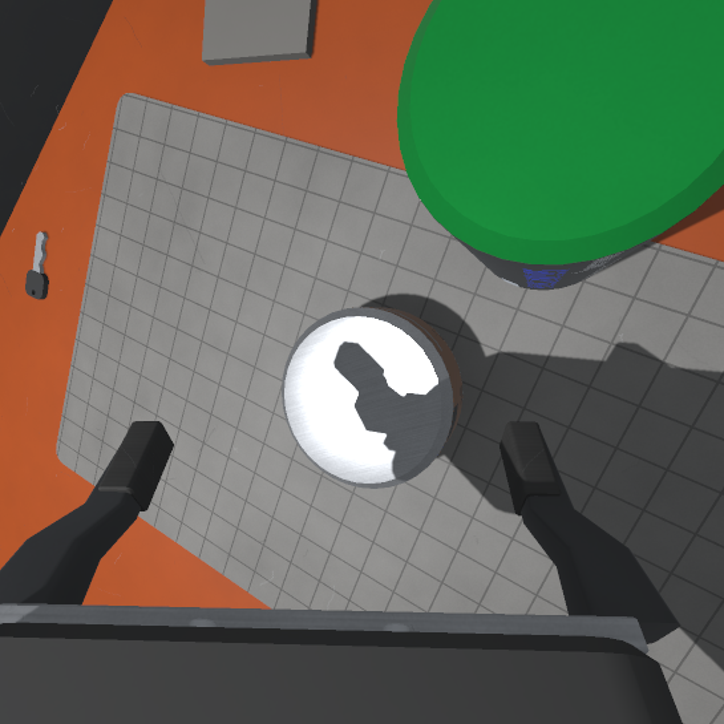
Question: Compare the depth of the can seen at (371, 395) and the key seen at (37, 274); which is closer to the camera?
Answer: The can

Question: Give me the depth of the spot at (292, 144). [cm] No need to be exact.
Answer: 23 cm

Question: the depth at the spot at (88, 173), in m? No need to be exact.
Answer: 0.29 m

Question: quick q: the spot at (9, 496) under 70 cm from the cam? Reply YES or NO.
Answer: YES

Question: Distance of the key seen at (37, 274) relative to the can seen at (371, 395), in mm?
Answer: 281 mm

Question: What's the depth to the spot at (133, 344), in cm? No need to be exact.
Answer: 29 cm

